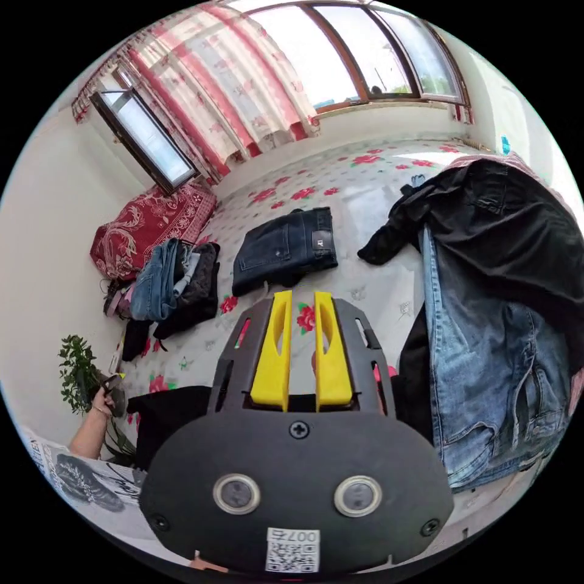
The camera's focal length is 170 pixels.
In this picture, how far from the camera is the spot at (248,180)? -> 1.341m
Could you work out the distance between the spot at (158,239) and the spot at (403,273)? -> 1.368m
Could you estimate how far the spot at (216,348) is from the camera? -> 0.505m
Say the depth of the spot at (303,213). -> 0.549m
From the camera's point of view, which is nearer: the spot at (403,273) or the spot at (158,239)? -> the spot at (403,273)
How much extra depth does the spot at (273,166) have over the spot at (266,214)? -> 0.372m
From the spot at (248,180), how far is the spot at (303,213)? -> 1.221m
